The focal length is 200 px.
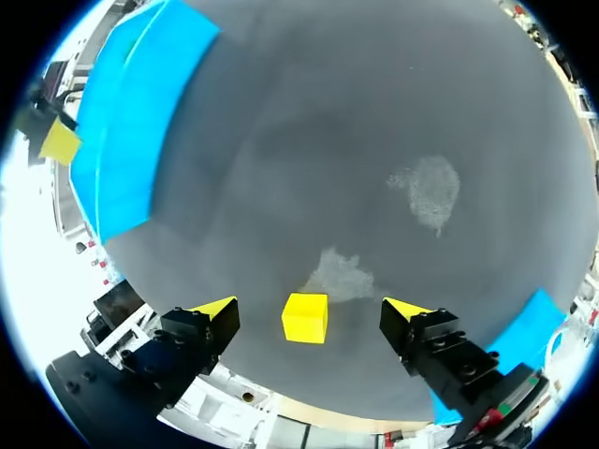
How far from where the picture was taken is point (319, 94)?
110mm

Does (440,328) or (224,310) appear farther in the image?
(224,310)

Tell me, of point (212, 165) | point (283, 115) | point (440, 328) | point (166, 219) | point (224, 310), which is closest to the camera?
point (440, 328)

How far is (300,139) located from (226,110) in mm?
68

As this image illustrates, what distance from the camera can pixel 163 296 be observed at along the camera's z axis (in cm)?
21.4

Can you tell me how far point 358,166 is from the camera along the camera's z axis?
0.398ft

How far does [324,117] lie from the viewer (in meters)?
0.12

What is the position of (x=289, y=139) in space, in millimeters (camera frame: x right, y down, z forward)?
(-13, -60, 124)

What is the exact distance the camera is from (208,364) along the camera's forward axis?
6.5 centimetres

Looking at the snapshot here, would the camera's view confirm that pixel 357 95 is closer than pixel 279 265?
Yes

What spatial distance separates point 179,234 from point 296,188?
0.434ft

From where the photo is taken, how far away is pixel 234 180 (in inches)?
5.53

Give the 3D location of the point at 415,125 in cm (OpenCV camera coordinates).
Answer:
(7.1, -6.9, 10.5)

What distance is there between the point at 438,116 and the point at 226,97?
15.9cm

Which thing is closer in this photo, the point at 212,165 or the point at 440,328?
the point at 440,328

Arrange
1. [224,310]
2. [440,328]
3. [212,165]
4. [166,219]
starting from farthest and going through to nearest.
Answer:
[166,219], [212,165], [224,310], [440,328]

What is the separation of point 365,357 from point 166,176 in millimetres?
280

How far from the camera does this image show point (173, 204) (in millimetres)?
160

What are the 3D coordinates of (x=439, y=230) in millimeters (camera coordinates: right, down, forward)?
(96, 1, 122)

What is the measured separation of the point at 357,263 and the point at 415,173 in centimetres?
7.7

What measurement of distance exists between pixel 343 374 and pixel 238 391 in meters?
1.25

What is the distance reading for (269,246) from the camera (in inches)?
5.97

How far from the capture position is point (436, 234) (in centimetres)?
12.3
